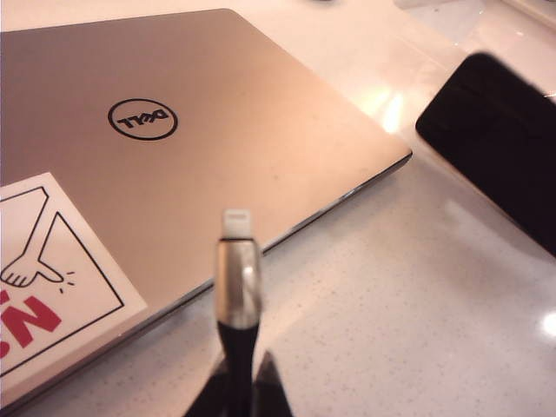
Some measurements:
the phone at (x=495, y=143) left-right offset relative to the gripper: 16.7 centimetres right
forward TCP travel left to the phone at (x=495, y=143): 22.6 centimetres
